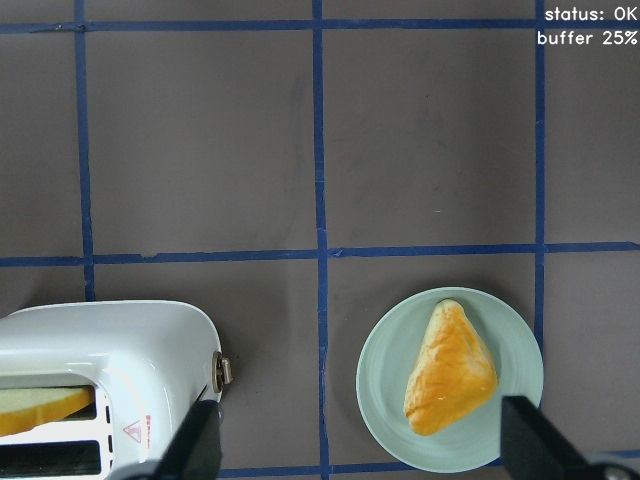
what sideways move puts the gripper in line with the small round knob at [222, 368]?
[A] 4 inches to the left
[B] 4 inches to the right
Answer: A
